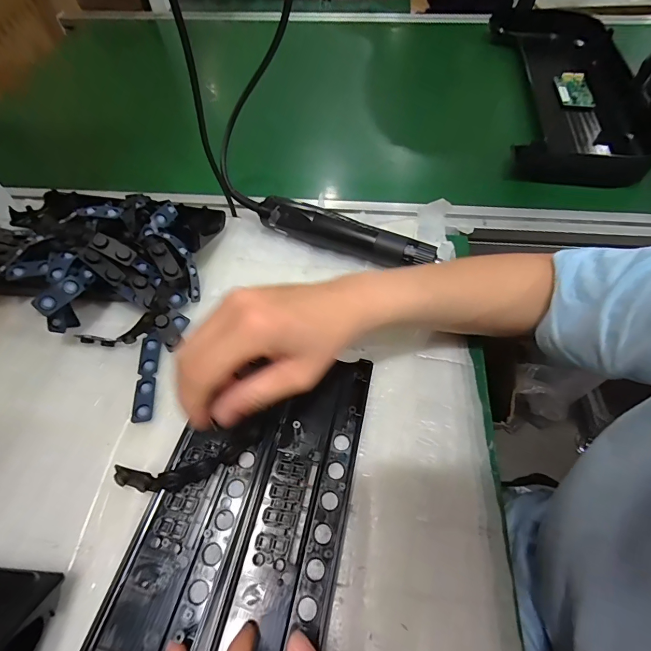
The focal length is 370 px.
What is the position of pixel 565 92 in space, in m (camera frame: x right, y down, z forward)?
(0.384, -0.373, 0.597)

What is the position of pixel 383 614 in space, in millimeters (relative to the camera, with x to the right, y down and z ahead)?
(37, 188, 242)

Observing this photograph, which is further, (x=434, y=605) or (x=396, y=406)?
(x=396, y=406)

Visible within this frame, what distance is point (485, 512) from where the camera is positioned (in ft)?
0.904

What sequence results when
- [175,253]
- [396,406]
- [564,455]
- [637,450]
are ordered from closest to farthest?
[637,450] → [396,406] → [175,253] → [564,455]

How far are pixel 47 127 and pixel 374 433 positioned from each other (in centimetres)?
129.8

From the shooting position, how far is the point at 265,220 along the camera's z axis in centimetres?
41.9

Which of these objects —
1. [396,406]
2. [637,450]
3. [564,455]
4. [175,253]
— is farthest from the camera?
[564,455]

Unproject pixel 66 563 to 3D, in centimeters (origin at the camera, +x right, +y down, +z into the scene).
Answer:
(-18.1, 16.6, 26.0)

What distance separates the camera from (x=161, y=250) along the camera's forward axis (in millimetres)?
349

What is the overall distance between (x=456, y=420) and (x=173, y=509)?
0.230 metres

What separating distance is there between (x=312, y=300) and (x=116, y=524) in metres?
0.220

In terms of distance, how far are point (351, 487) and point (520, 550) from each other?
0.204 metres

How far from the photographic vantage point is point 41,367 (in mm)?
350

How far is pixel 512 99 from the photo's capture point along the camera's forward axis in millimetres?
773

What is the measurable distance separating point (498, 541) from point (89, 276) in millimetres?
403

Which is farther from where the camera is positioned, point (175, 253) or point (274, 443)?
point (175, 253)

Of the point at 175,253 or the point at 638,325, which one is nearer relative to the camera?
the point at 638,325

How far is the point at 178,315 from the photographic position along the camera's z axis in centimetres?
36.4

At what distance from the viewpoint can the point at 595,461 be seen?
0.245 metres

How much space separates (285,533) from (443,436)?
142 mm

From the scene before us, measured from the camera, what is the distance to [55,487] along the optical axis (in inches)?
11.30

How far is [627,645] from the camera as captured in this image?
19.0 centimetres
